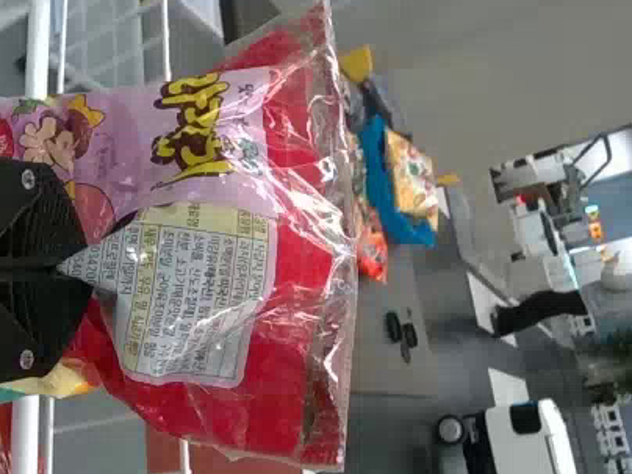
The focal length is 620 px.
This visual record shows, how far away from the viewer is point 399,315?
1.403 metres

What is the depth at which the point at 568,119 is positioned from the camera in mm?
1820

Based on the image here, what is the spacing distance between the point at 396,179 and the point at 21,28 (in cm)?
111.8

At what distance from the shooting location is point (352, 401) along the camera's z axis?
9.333 feet

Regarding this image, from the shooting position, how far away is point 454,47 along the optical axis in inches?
60.62

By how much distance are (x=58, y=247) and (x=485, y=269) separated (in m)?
6.236

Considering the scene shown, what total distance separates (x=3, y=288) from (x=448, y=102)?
168.1 centimetres

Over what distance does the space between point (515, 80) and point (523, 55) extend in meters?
0.092

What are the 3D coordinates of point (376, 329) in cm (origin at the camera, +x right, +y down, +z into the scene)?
(12.1, 18.8, 124.8)

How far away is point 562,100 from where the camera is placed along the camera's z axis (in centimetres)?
174.4

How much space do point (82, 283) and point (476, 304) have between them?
19.153 feet

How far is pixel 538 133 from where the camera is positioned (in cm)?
187.4

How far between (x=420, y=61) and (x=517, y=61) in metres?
0.250

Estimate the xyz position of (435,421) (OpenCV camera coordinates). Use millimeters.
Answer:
(746, 1161, 3835)

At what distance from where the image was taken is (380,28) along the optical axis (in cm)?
160.2

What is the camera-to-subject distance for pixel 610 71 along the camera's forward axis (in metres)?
1.644

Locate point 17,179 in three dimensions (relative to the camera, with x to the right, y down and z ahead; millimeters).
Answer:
(-68, -13, 138)

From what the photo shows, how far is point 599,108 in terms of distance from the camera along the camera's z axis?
1784mm
